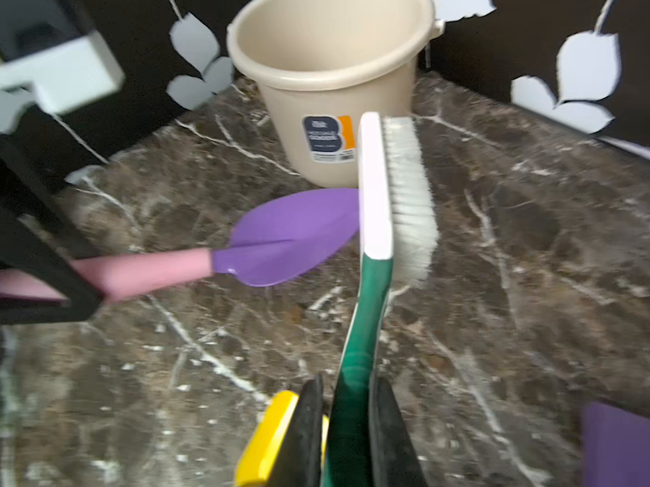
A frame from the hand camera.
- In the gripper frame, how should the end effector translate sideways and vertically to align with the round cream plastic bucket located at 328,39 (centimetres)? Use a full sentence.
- To line the gripper up with the round cream plastic bucket located at 328,39 in its own frame, it should move 2.2 centimetres to the left and 6.5 centimetres up.
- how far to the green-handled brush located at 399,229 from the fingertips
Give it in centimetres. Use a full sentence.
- From the end effector fingertips to the green-handled brush located at 399,229 it is 5.5 centimetres.
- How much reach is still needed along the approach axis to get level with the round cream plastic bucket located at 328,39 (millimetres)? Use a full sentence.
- The forward offset of the round cream plastic bucket located at 328,39 from the gripper's fingertips along the gripper's axis is 430 millimetres.
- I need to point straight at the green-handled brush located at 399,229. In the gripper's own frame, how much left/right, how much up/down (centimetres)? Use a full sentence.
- Aligning the claw with the green-handled brush located at 399,229 in the tool frame takes 2.0 centimetres to the right and 2.3 centimetres up.
